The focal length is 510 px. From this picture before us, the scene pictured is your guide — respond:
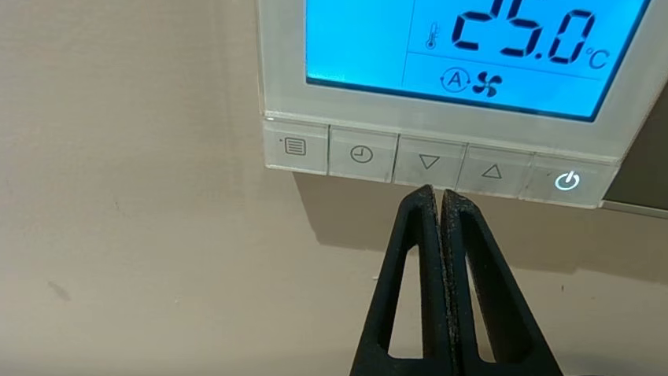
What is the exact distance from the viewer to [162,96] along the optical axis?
14.1 cm

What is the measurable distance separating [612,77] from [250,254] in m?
0.125

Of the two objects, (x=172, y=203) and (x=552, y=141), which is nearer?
(x=552, y=141)

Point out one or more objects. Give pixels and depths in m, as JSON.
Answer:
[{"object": "panel", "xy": [647, 88], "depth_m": 0.101}, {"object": "down-arrow button", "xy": [428, 161], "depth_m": 0.121}, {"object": "power key", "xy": [566, 181], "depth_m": 0.119}]

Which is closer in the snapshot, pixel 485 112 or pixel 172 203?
pixel 485 112

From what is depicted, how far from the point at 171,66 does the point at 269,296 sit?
0.093 metres

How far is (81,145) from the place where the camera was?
15.7 centimetres

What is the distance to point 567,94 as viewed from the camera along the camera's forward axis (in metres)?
0.105

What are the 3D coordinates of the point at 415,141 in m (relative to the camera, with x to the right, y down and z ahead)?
(0.019, -0.011, 0.118)

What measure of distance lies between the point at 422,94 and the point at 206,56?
0.055 metres

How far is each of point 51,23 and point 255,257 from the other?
0.088 metres

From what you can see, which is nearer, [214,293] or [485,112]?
[485,112]

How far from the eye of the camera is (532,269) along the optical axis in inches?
6.48

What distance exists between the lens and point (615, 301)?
0.558ft

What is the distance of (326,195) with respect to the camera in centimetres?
15.6

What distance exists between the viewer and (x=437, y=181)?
0.407 feet

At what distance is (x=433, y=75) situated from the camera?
107 mm

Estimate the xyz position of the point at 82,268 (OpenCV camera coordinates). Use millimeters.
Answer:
(-91, 30, 197)
